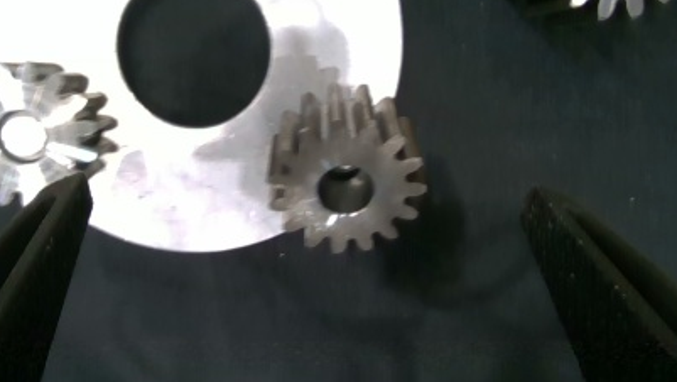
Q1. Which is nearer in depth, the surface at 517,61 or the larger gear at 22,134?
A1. the larger gear at 22,134

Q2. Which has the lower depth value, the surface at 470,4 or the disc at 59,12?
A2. the disc at 59,12

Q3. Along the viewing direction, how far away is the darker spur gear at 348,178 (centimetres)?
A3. 15.9 centimetres

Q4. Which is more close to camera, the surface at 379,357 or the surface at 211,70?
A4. the surface at 211,70

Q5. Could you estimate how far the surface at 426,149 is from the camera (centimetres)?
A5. 20.9 centimetres

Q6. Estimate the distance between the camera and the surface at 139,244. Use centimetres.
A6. 19.4 centimetres

